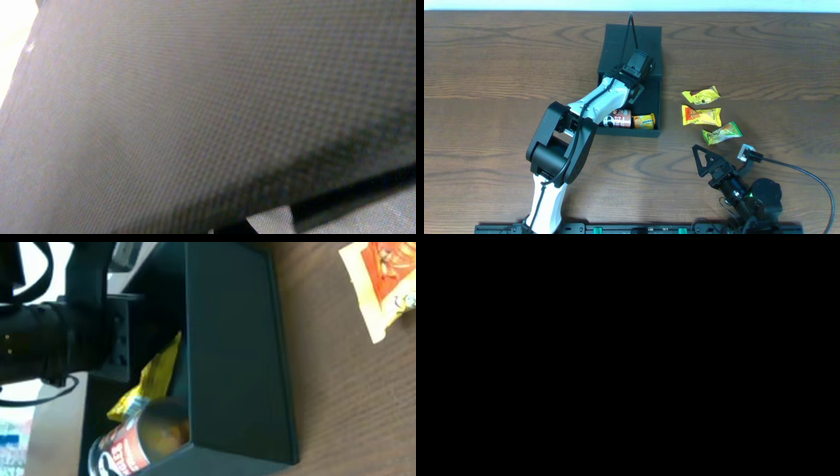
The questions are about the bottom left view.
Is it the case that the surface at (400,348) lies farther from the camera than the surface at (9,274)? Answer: no
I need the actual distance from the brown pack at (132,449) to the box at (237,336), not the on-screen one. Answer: 116 mm
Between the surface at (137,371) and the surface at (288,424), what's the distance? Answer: 127 mm
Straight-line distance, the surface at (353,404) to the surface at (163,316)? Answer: 203 mm
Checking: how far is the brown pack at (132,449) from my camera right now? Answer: 312 mm
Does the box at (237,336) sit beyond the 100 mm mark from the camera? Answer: yes
